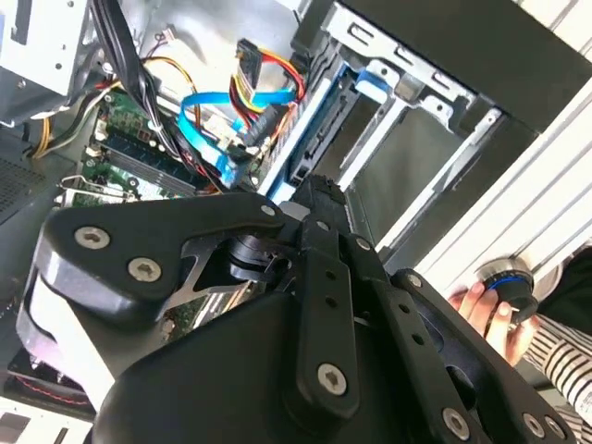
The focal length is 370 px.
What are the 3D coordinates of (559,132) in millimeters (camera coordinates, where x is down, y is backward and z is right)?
(-87, -361, 264)

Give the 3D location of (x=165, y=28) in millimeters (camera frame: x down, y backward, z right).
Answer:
(-164, -310, -110)

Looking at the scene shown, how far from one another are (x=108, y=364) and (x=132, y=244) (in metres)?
0.024

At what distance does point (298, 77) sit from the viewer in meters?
0.238

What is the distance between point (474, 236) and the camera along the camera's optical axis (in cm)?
42.7

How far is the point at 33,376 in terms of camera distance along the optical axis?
0.317 metres

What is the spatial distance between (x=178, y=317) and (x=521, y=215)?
424mm

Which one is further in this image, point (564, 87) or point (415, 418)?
point (564, 87)

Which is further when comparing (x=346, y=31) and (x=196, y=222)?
(x=346, y=31)

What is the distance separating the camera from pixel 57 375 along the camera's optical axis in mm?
336

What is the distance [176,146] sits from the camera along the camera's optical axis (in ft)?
0.959

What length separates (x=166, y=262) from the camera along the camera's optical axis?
0.247 feet

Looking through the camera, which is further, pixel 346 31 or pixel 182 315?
pixel 182 315

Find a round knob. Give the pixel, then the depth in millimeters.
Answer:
[508, 282], 425 millimeters

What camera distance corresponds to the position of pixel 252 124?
17.5 cm

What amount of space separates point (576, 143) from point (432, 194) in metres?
0.269

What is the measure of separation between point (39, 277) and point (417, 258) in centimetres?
19.7

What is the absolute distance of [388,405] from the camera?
0.072 meters
